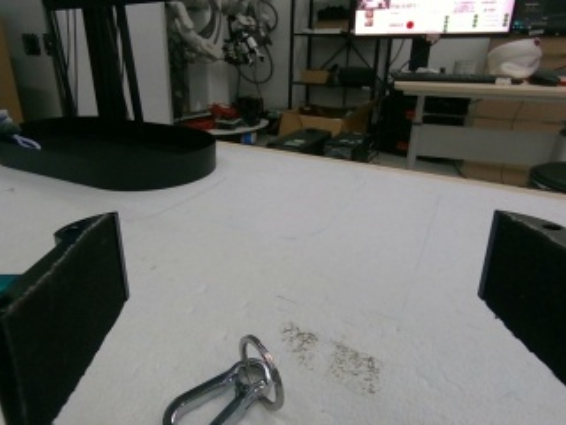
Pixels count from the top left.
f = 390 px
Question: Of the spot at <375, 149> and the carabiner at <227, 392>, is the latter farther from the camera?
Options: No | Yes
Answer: No

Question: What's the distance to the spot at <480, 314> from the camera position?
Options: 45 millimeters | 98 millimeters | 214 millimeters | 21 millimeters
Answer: 214 millimeters

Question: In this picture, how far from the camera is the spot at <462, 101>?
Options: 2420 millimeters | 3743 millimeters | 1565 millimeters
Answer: 2420 millimeters

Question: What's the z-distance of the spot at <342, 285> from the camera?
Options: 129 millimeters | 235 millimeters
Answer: 235 millimeters

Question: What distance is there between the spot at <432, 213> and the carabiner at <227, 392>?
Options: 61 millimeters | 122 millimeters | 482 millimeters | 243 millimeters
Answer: 243 millimeters

